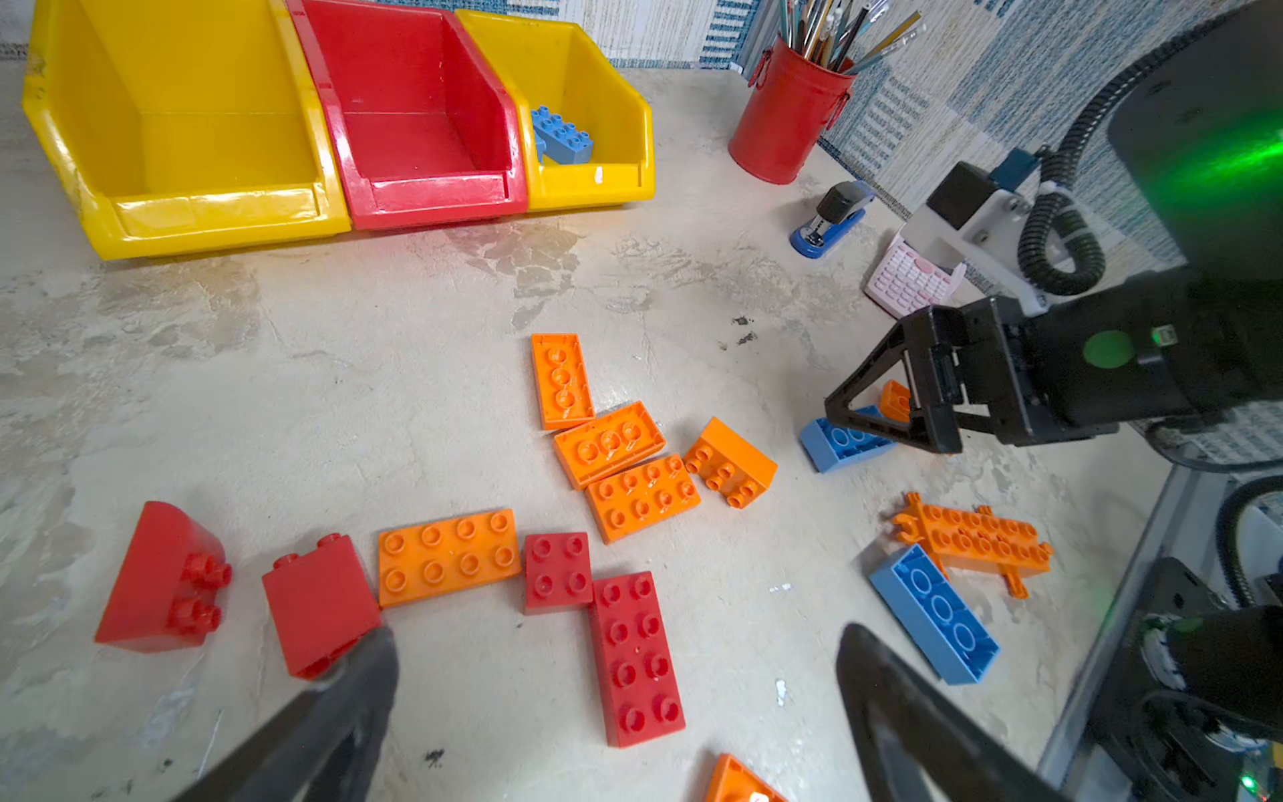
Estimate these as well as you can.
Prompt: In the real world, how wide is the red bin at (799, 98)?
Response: 8.5 cm.

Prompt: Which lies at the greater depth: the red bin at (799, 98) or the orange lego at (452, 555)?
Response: The red bin.

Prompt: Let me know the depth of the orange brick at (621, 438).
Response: 27.8 cm.

